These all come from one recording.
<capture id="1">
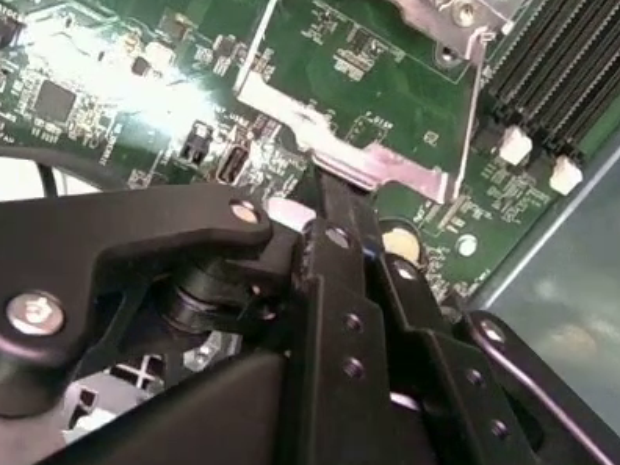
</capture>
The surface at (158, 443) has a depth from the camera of sixty-six millimetres.
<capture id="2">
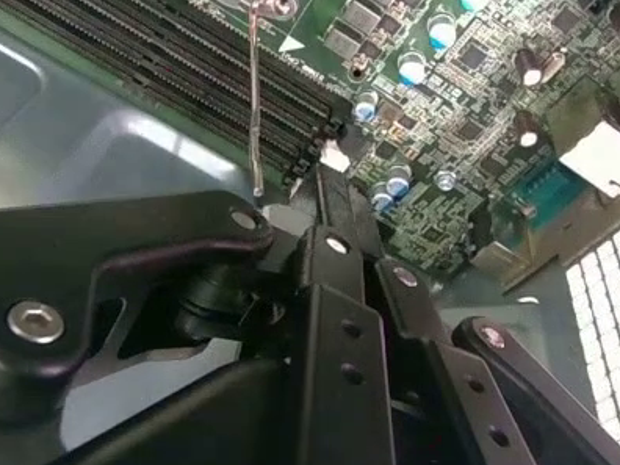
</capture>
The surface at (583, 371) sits one hundred seventy-three millimetres from the camera.
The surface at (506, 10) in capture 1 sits one hundred eighty-six millimetres from the camera.
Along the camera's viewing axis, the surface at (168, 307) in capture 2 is one hundred six millimetres out.
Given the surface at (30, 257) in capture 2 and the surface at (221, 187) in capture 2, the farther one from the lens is the surface at (221, 187) in capture 2.
